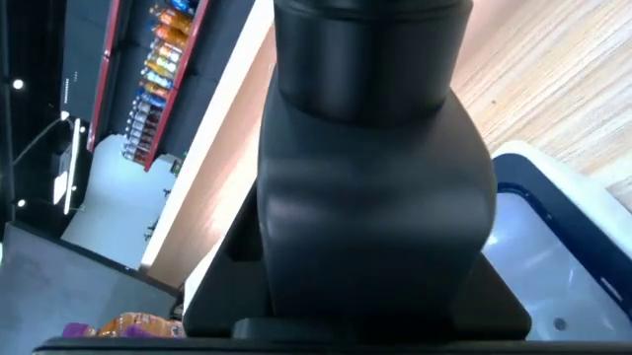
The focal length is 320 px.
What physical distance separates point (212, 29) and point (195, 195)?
173.2cm

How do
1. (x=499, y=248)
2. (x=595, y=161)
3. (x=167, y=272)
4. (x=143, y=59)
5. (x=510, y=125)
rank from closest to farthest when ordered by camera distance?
1. (x=499, y=248)
2. (x=595, y=161)
3. (x=510, y=125)
4. (x=167, y=272)
5. (x=143, y=59)

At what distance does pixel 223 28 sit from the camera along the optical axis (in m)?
1.882

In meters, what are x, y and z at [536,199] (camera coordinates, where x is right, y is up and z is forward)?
(0.091, -0.009, 0.133)

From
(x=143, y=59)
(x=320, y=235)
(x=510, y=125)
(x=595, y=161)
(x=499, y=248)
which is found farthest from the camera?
(x=143, y=59)

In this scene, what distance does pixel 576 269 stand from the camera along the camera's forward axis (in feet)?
0.385

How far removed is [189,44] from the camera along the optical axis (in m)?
1.772

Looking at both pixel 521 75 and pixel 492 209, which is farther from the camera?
pixel 521 75

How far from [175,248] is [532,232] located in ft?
1.726

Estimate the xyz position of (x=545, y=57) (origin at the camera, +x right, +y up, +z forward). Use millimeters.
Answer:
(169, 89, 239)

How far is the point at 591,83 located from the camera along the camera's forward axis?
0.667ft

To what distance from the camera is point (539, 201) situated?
13.2 centimetres

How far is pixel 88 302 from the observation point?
630 mm

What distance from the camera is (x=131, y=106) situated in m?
2.195

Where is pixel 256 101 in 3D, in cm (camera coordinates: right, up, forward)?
(-6.3, 8.3, 35.0)

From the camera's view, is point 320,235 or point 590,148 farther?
point 590,148

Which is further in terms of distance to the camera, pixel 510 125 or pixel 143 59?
pixel 143 59

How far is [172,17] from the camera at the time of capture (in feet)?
5.649

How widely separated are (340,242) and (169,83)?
2.158 metres

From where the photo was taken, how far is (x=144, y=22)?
1.835 metres

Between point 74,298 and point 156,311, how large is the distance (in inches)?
5.92

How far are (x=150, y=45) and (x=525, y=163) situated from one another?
222.0 centimetres

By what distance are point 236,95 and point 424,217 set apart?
32.0 cm
